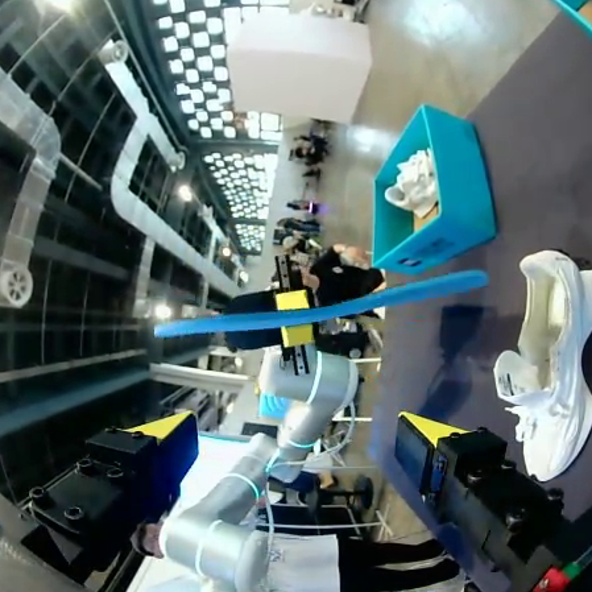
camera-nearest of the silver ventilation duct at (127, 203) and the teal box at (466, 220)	the teal box
